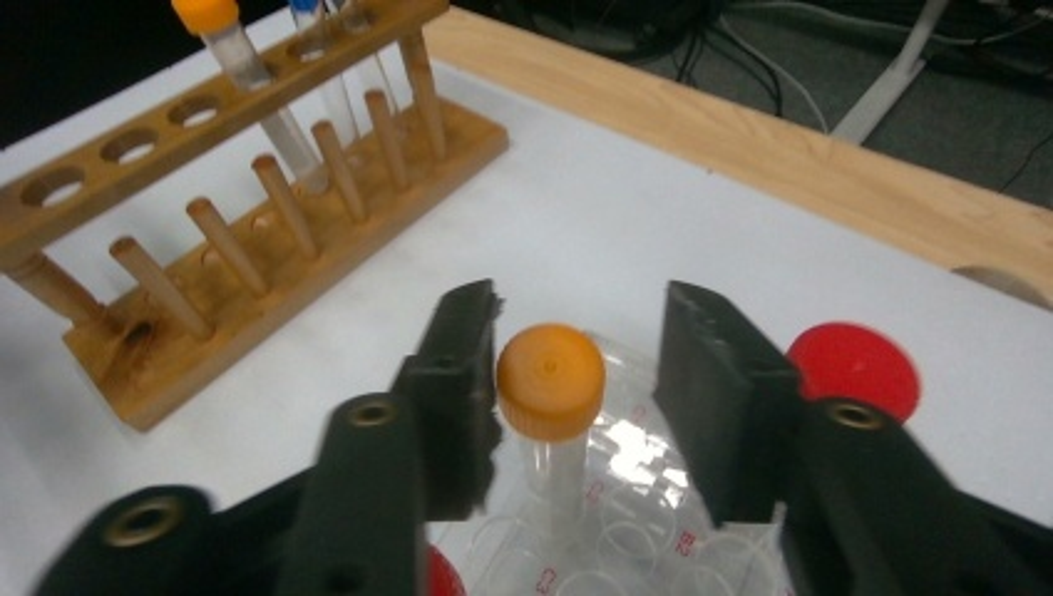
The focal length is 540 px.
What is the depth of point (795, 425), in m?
0.067
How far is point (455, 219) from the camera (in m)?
0.298
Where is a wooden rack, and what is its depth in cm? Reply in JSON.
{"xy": [155, 341], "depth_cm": 24.4}
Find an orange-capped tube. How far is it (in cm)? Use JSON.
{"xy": [550, 363], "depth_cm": 10.2}
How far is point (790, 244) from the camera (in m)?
0.272
